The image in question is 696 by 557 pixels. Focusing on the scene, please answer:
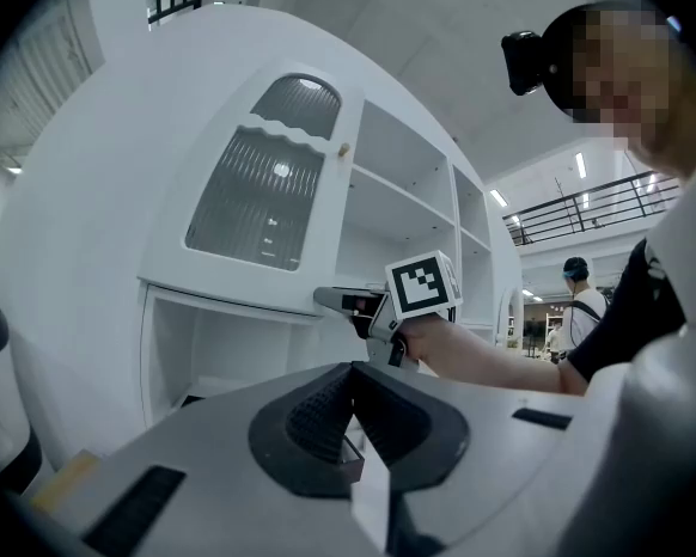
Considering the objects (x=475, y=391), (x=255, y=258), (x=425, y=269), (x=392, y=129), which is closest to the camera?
(x=475, y=391)

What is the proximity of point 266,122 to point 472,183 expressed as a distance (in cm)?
82.8

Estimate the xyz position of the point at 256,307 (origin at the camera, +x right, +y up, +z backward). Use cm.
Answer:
(-13.6, -4.5, -25.1)

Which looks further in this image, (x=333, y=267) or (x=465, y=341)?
(x=333, y=267)

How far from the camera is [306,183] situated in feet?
0.969

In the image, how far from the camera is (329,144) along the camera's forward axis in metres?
0.319

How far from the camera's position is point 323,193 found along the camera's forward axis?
304 millimetres

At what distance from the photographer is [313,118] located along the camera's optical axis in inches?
12.29

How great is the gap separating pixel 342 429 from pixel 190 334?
1.519 ft

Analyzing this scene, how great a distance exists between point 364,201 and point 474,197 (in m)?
0.633

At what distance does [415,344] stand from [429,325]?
31mm

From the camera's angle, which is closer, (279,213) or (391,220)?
(279,213)

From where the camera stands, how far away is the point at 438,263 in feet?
0.598

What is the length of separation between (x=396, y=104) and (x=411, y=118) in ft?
0.469

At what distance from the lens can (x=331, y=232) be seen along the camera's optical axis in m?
0.304

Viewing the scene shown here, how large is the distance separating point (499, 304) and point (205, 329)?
5.656 feet

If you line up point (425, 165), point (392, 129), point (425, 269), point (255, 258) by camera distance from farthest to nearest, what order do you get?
point (425, 165) > point (392, 129) > point (255, 258) > point (425, 269)

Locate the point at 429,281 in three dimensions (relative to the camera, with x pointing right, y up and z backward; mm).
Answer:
(87, -4, -183)

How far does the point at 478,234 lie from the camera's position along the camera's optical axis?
2.238 feet

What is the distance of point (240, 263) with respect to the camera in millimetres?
236

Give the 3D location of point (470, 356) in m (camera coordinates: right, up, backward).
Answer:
(0.144, -0.094, -0.183)

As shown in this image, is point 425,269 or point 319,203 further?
point 319,203

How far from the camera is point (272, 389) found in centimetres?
7.5
